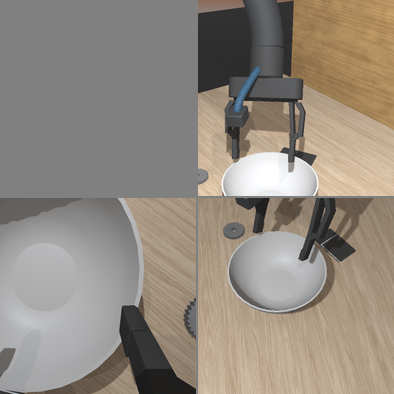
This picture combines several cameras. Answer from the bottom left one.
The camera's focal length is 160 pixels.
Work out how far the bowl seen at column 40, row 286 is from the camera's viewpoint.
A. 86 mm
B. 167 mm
B
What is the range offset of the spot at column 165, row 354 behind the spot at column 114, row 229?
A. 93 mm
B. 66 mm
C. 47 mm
C
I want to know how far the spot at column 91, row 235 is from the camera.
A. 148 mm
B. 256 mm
A
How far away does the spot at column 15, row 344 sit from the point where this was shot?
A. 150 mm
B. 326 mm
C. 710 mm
A
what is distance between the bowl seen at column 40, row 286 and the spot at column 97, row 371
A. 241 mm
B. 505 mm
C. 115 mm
C
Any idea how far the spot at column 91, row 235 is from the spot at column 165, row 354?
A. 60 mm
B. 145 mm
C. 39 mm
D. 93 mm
B
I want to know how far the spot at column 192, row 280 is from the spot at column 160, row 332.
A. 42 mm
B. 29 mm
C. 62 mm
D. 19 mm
C
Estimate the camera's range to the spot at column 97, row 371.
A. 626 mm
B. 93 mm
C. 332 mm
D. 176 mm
D
